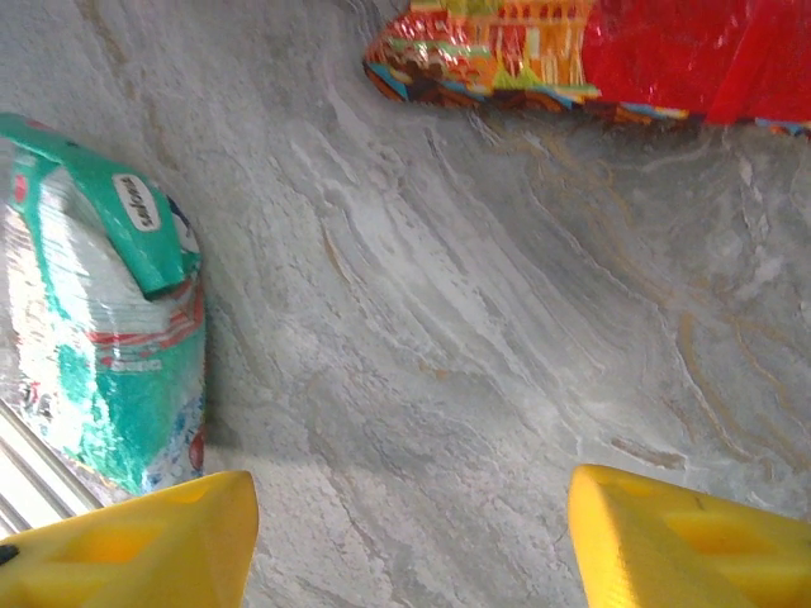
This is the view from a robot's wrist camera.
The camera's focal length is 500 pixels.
- Which direction, right or left as seen by the camera, moves the large red packet seen at x=710, y=57 horizontally farther from the teal packet seen at x=108, y=342?
- right
- If the picture were flipped upside down, would the large red packet seen at x=710, y=57 be below the teal packet seen at x=108, y=342?
- yes
- With x counting up from the image's left edge, would assigning the teal packet seen at x=108, y=342's x to the large red packet seen at x=710, y=57 by mistake give an x that is too large or too small?
- too small
